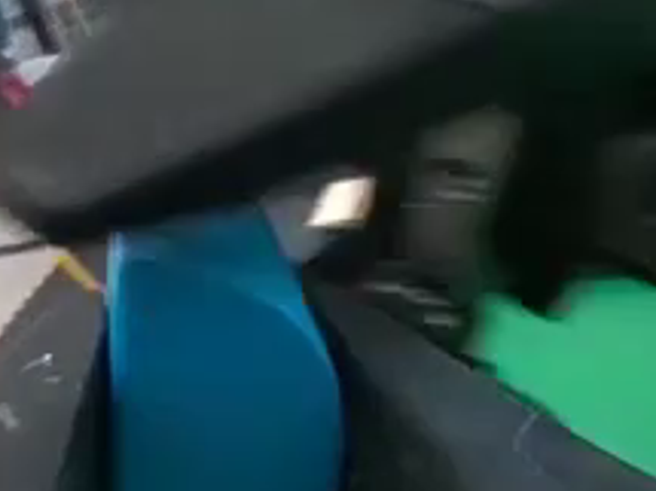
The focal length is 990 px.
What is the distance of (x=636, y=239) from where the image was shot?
0.496ft

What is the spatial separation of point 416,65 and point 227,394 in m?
0.033

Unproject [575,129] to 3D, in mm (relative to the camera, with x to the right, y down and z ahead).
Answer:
(32, -16, 141)

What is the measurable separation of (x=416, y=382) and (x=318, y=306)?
1.9 centimetres

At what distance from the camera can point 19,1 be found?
4.400 metres

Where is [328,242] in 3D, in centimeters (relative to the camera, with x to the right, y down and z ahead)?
(-0.1, -0.1, 16.4)

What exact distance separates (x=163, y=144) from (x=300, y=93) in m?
0.012

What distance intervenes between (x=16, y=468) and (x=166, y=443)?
0.024 meters

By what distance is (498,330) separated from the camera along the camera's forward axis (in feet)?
1.987

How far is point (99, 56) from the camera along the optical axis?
8.1 centimetres

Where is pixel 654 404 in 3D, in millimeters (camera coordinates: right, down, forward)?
(151, 75, 522)

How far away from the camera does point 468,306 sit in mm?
159

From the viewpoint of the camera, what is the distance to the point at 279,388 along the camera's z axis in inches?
3.54

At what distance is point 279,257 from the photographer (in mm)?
93

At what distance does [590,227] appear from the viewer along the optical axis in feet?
0.496

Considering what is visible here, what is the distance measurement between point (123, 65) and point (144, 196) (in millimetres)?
13

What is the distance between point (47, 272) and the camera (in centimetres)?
280.8
